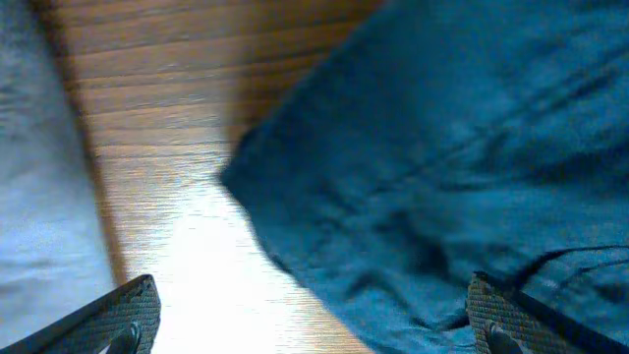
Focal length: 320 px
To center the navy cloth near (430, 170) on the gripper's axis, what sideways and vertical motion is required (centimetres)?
right: 3.8 cm, up: 2.9 cm
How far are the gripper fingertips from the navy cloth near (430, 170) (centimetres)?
5.3 cm
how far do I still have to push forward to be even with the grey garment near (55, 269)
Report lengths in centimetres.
2.7 cm
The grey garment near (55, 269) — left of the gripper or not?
yes
